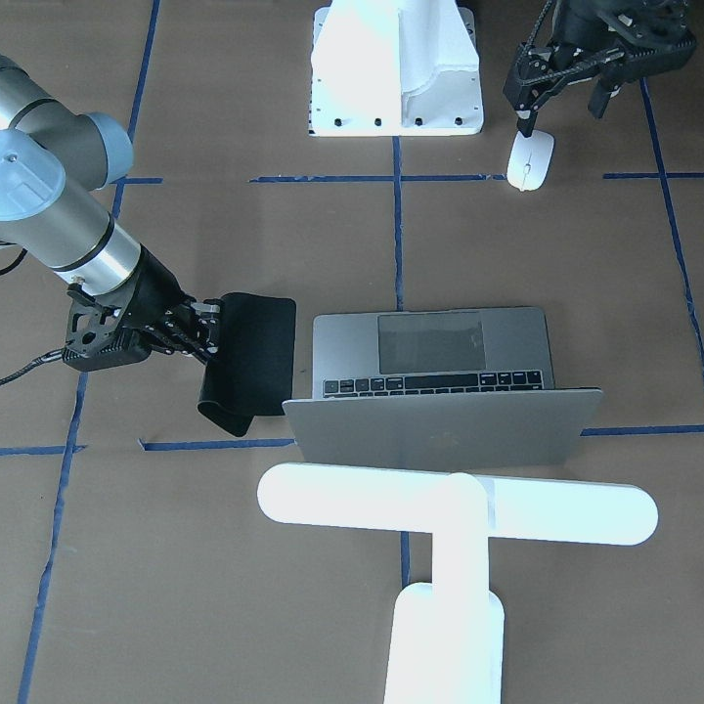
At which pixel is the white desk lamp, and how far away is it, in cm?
(447, 638), 42.1 cm
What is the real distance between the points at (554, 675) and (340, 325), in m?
0.489
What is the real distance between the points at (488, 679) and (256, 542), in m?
0.439
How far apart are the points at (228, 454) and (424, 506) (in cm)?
42.9
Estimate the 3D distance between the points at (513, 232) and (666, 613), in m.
0.533
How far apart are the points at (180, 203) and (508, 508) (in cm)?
72.7
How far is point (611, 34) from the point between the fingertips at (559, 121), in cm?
13.8
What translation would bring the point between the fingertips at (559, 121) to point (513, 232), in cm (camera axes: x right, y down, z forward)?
-2.8, 7.8, 22.8
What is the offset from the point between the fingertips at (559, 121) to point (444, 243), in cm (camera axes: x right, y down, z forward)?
-12.7, 9.7, 21.8
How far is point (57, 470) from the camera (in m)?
0.806
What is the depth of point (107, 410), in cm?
83.7
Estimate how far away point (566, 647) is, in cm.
74.7
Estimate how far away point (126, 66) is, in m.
1.066
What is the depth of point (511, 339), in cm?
88.4
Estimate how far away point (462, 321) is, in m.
0.891
